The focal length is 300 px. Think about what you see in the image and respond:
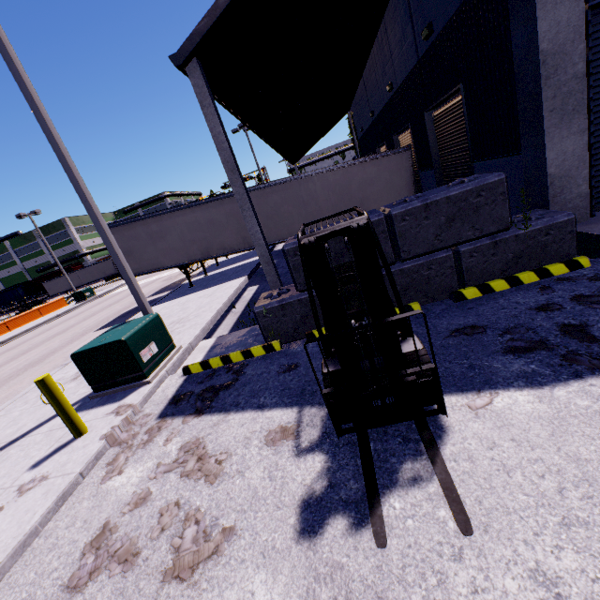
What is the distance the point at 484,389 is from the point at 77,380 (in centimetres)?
920

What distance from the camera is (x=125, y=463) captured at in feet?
13.9

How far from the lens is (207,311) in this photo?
10.0 m

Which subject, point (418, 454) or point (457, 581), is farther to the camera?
point (418, 454)

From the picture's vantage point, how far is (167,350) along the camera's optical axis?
23.2ft

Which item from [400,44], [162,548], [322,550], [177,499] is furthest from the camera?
[400,44]

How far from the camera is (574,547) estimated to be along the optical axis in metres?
1.93

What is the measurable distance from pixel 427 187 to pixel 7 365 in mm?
20952

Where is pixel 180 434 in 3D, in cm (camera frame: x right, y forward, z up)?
(-177, 445, -199)

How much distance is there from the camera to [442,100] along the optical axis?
9.23 m

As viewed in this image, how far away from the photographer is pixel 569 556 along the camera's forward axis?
6.23ft

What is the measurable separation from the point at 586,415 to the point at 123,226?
17368 mm

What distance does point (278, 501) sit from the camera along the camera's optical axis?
9.58 ft

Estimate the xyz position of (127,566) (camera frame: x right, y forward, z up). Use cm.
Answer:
(-161, 281, -250)

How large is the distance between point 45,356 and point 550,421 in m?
17.2

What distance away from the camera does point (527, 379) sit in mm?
3283

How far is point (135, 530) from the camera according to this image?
316cm

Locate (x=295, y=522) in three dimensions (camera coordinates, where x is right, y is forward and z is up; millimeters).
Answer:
(-38, 2670, -1982)

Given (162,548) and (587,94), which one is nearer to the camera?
(162,548)

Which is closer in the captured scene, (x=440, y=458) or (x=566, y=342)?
(x=440, y=458)

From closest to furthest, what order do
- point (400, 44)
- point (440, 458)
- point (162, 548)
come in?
point (440, 458)
point (162, 548)
point (400, 44)

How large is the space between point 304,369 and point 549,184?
18.8 ft

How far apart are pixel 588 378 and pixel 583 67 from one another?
539 cm
